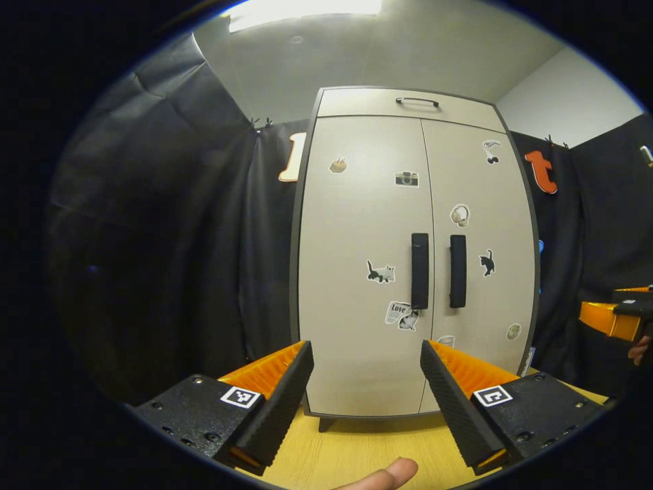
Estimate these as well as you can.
**Which of these two is further from the camera: point (449, 229), point (281, 142)?
[A] point (449, 229) [B] point (281, 142)**
B

**Does point (326, 352) appear deeper in the image than point (283, 206)?
[A] Yes [B] No**
B

**Distance of point (282, 151) relative to point (281, 142)?
[A] 1.2 in [B] 2.6 in**
B

**For the log: distance between point (282, 125) and point (326, 352)?
[A] 24.9 in [B] 14.4 in [C] 43.1 in [D] 8.3 in**
C

